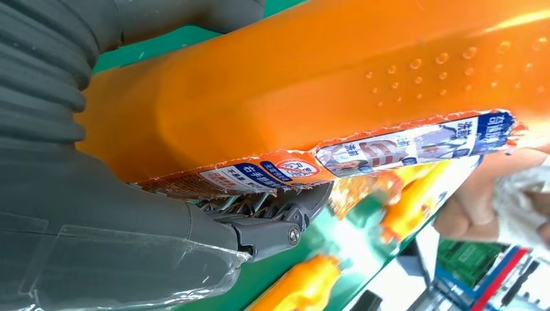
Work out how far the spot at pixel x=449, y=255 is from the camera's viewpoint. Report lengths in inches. 87.2 inches.
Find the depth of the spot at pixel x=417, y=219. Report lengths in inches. 19.8 inches.
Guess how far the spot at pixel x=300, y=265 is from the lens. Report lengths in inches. 17.3 inches.
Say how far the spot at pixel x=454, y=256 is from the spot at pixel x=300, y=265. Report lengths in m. 2.331 meters.
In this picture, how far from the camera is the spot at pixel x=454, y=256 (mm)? 2202 millimeters.
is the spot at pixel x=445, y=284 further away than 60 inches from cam Yep.
